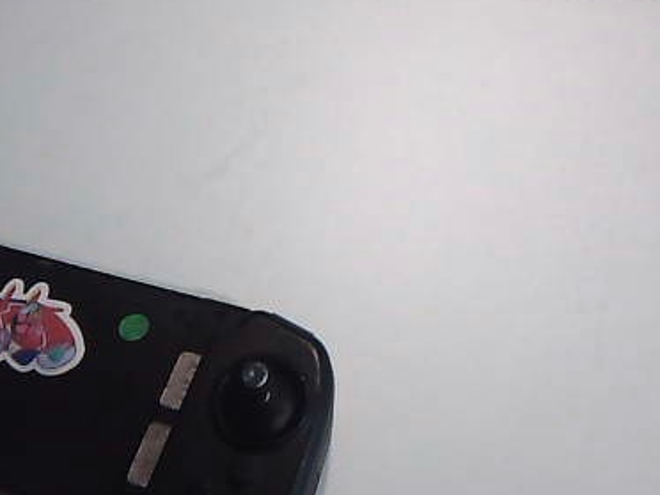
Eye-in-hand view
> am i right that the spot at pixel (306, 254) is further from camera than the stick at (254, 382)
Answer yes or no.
yes
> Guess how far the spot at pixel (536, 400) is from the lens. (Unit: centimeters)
28.1 centimeters
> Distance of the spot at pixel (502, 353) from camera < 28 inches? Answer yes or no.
yes
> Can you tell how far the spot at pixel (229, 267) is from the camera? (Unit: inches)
12.3 inches
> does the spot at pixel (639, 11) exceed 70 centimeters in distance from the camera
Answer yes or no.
no
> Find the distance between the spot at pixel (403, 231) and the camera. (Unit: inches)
12.3 inches
